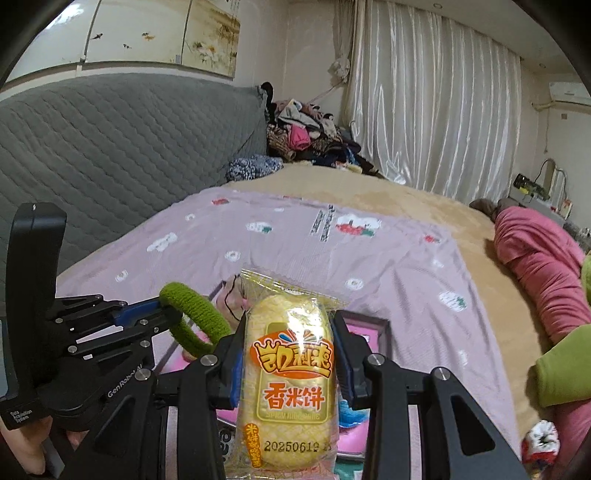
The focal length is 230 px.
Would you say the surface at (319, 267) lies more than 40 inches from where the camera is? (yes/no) No.
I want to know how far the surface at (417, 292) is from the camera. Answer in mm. It's 423 millimeters away.
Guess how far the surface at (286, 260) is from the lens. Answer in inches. 19.5 inches, roughly.
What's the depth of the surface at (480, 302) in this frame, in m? 0.391 meters or so.
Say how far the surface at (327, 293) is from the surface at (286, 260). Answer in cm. My estimate is 12.8 centimeters.
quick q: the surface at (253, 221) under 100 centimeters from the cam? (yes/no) Yes.
